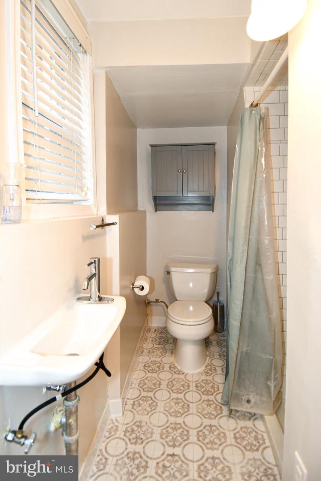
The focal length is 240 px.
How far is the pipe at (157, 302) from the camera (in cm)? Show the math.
Opposite edges: (146, 301), (167, 305)
Real size ≈ 22.6 cm
Apparent size = √((167 - 146)² + (305 - 301)²) = 21 px
Distance = focal length · real size / apparent size = 240 · 22.6 / 21 = 258.3 cm
